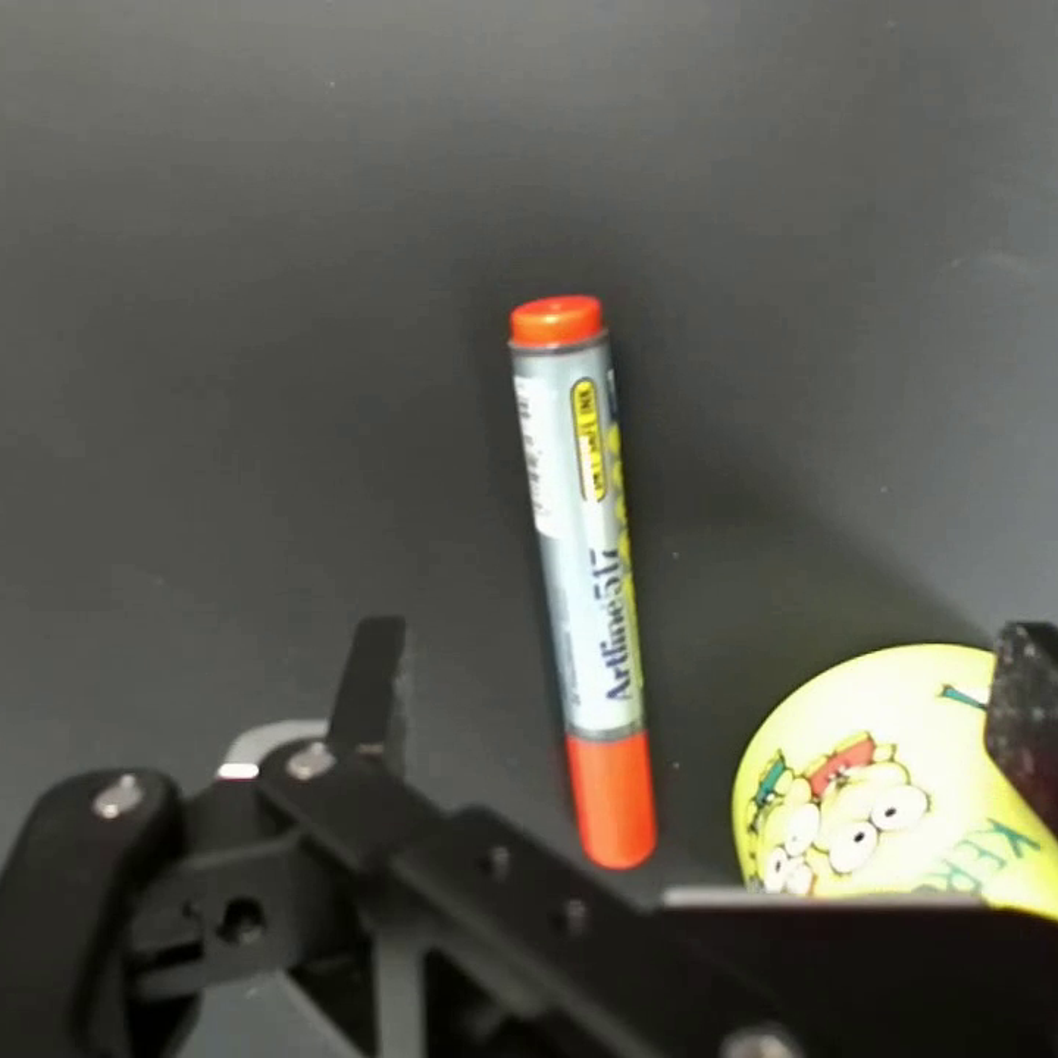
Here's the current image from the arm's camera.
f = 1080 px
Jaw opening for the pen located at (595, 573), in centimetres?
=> 1.8
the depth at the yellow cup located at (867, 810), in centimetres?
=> 20.2
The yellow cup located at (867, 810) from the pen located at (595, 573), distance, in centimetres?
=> 6.8
